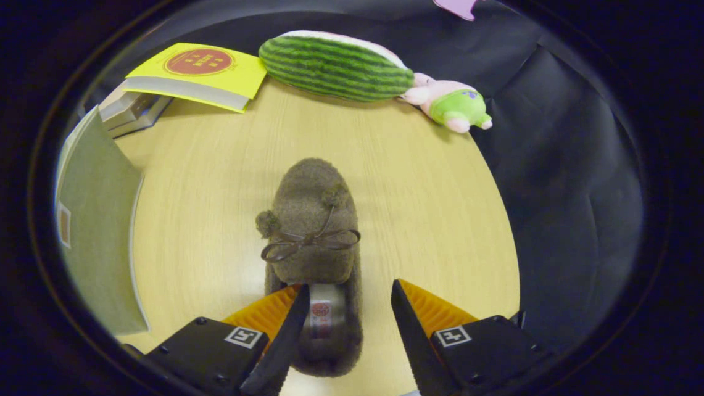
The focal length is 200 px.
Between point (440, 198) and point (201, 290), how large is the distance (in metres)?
0.365

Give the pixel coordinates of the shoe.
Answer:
(314, 252)

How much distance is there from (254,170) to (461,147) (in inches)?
17.32

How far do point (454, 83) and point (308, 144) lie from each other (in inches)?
12.99

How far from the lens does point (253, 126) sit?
0.262 metres

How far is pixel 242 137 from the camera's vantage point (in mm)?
247

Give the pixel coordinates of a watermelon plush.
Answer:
(334, 66)

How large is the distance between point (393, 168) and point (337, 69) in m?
0.210

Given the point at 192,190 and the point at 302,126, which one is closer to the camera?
the point at 192,190

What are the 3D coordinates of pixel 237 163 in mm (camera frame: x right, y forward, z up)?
(-150, 227, 54)

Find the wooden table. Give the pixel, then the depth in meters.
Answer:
(429, 227), 0.270 meters

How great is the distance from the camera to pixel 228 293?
15.3cm

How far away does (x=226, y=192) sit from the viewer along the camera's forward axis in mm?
205

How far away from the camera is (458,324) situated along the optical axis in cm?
7.4

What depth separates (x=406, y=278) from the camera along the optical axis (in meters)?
0.222

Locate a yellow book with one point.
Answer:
(198, 73)

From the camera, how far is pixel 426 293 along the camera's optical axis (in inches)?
4.62

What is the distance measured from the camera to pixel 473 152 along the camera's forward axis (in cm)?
42.5

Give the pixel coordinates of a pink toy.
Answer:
[451,104]

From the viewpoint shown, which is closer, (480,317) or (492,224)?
(480,317)

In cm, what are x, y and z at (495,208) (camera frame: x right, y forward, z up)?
(31.5, 35.2, -2.4)

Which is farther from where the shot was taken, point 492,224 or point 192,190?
point 492,224
